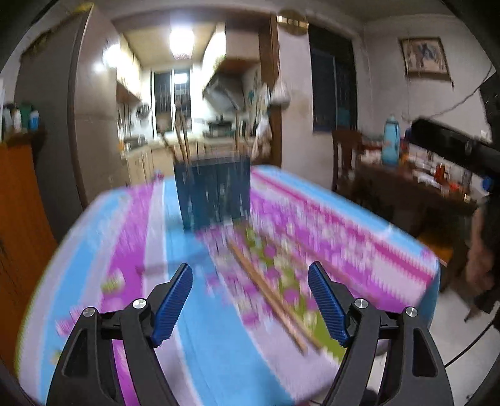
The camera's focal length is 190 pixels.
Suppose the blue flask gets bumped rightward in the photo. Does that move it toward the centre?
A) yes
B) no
B)
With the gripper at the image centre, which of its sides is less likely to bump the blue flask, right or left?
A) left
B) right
A)
